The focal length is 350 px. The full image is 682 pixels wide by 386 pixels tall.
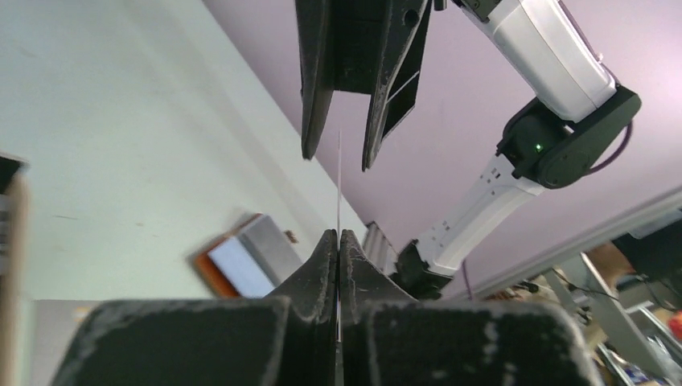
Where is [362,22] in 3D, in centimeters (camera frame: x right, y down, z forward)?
(1.2, -10.3, 20.7)

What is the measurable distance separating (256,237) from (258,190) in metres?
0.12

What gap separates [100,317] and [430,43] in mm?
826

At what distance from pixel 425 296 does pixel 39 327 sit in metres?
0.47

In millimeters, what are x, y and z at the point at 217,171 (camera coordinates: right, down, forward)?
(-168, -30, 462)

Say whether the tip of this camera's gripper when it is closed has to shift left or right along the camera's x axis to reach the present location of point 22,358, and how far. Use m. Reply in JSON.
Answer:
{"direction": "left", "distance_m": 0.186}

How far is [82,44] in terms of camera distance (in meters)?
0.38

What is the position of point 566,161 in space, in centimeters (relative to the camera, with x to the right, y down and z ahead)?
(25.3, -3.7, 38.7)

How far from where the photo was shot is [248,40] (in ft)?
2.68

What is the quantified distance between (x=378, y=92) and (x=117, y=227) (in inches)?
10.05

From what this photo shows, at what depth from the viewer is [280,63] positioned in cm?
82.0

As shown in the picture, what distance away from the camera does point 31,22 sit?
0.34 meters

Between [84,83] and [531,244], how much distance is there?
35.12 inches

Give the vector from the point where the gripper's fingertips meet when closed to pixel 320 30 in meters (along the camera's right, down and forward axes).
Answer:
(-0.010, -0.105, 0.035)

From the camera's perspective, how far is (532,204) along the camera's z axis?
79.0 centimetres

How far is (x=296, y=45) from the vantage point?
31.57 inches

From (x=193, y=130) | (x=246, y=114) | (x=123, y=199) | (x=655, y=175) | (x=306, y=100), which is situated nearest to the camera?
(x=306, y=100)

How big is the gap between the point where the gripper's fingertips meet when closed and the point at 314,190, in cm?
55.9

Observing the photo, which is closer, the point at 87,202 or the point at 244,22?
the point at 87,202

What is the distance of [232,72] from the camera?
68.6cm

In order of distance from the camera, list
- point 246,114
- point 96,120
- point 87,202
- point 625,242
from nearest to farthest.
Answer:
point 87,202 < point 96,120 < point 246,114 < point 625,242

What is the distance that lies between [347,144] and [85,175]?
61.3cm

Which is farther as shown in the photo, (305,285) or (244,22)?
(244,22)

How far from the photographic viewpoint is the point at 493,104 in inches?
30.08

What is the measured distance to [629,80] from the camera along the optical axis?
673 mm

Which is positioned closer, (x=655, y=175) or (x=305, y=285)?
(x=305, y=285)

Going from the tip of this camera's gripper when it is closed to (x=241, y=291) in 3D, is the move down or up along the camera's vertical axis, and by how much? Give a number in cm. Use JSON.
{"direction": "down", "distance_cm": 8.2}
